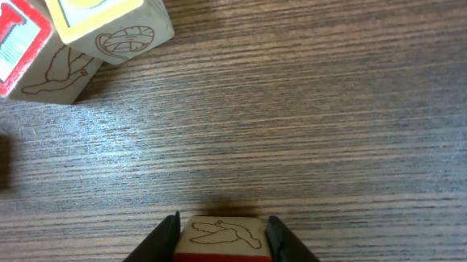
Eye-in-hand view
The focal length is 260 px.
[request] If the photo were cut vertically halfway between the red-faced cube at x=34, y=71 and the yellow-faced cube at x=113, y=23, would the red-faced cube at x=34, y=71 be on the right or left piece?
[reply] Left
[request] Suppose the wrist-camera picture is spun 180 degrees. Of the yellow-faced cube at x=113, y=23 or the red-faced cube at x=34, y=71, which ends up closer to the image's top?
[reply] The red-faced cube
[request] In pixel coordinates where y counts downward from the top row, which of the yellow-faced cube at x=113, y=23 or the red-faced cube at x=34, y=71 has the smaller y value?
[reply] The yellow-faced cube
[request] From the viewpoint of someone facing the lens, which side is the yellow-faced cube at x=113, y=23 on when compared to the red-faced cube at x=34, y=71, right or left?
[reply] Left
